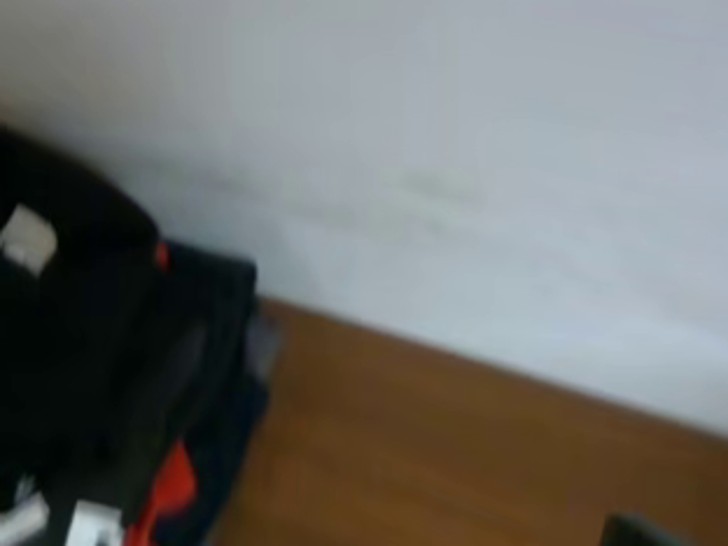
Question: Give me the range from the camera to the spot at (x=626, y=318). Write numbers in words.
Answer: Forty-eight centimetres.

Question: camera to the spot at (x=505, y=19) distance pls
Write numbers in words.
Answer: Thirty-three centimetres.

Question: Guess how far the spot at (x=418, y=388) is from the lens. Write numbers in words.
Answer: Fifty-five centimetres.

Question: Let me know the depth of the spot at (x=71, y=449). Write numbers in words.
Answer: Thirty-six centimetres.

